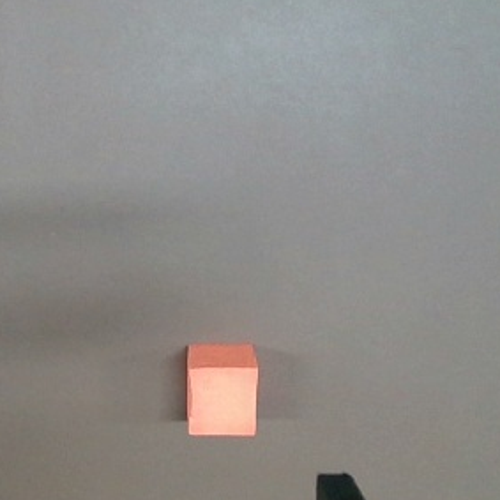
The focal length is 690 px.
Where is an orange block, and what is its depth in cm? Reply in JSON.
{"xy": [221, 368], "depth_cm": 58.9}
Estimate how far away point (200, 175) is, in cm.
61.5
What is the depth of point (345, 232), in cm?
62.2
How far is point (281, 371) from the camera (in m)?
0.649
